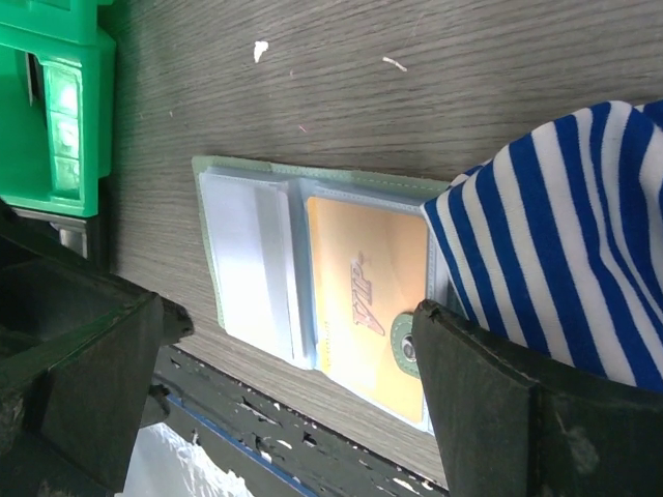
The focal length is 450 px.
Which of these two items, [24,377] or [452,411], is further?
[452,411]

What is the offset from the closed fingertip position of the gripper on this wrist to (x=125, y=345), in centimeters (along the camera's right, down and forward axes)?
(-3.9, 0.6, -3.4)

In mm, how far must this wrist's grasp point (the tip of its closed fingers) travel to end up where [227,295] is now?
92

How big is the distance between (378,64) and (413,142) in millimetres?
28

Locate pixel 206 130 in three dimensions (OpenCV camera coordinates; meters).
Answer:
(-0.064, -0.060, 0.224)

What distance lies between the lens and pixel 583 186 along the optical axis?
9.9cm

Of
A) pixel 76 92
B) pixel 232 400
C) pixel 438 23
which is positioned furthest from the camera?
pixel 232 400

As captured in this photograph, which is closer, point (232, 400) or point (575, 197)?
point (575, 197)

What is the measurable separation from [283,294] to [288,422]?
0.105m

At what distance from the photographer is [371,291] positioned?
17.1cm

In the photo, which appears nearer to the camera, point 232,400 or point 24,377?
point 24,377

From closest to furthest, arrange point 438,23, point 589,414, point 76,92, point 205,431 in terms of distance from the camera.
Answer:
1. point 589,414
2. point 438,23
3. point 76,92
4. point 205,431

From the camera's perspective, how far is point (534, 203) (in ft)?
0.328

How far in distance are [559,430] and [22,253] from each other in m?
0.171

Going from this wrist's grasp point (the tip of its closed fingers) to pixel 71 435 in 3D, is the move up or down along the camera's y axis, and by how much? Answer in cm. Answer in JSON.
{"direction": "down", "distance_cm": 1.8}

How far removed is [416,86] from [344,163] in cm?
4.1

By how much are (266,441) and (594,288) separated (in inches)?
9.91

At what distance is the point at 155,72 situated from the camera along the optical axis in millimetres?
236

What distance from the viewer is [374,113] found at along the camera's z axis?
0.518 feet

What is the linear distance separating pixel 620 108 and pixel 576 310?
44mm

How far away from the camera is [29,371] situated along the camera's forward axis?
0.261ft

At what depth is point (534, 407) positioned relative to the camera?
0.255 feet

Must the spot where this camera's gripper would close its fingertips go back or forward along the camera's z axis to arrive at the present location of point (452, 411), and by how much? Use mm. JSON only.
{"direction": "back", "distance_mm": 33}

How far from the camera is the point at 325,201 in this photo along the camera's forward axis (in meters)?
0.172

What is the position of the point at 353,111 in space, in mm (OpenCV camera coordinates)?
(8, -49, 163)

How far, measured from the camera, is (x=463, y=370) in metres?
0.108

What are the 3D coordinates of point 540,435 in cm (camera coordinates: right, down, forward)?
(3.4, 3.1, 7.6)
